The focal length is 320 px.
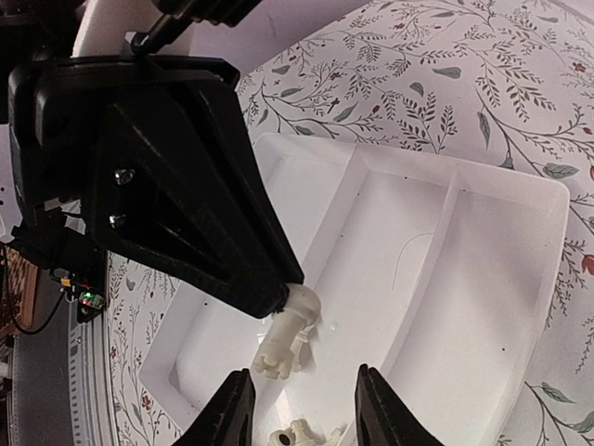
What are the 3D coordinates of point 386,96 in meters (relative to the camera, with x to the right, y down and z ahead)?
(0.089, -0.125, 0.294)

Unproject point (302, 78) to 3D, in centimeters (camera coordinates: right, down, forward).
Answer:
(0.5, -17.9, 37.2)

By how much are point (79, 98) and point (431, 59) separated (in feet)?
1.074

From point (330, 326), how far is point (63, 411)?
44.9 cm

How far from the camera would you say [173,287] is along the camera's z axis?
319mm

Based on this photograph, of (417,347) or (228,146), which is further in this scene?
(417,347)

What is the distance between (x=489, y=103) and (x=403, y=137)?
89 millimetres

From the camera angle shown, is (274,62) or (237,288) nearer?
(237,288)

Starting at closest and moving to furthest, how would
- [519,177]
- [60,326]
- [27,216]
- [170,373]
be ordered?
[27,216] < [519,177] < [170,373] < [60,326]

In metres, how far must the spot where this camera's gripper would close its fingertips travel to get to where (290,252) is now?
0.043

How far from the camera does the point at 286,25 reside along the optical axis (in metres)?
0.445

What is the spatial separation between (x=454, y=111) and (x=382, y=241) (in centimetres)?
13.8

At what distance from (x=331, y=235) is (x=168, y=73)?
176 mm

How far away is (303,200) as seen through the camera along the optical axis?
28.1 cm

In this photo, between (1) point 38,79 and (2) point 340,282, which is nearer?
(1) point 38,79

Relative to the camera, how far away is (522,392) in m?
0.142

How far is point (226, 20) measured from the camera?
0.085m

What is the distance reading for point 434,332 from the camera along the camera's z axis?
0.185 metres

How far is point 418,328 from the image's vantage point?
191 mm

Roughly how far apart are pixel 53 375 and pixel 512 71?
2.464ft

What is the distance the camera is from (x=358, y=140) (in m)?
0.285

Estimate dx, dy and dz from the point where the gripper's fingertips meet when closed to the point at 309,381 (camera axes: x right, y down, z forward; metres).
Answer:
(0.007, 0.063, 0.116)

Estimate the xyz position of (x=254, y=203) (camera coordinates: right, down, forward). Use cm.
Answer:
(-1.3, -0.5, 9.6)

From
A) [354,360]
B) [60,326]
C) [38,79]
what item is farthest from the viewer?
[60,326]

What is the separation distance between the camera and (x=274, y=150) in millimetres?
314

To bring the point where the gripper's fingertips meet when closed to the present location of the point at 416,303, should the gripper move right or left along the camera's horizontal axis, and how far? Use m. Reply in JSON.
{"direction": "right", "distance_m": 0.076}

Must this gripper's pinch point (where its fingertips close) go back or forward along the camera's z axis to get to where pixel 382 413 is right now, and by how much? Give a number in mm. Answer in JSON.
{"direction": "back", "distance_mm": 27}
